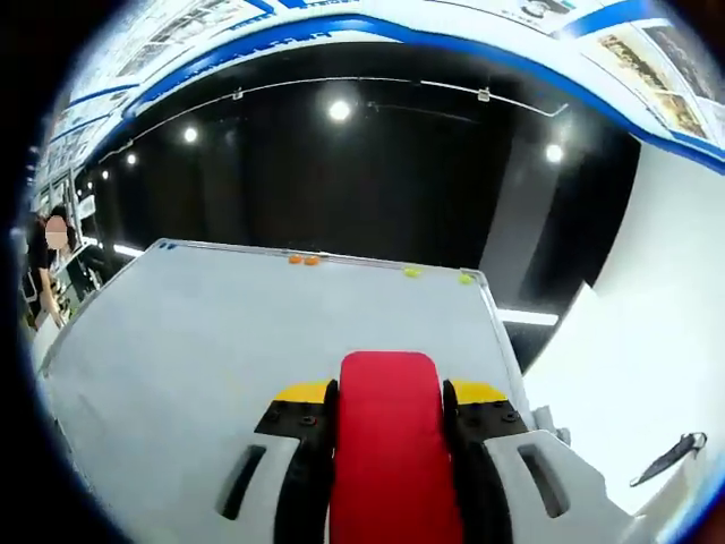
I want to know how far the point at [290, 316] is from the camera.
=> ~31.7 cm
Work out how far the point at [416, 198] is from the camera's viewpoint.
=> ~191.8 cm
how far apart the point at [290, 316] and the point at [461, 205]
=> ~189.8 cm
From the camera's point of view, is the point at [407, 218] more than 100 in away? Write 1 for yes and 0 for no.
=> 0
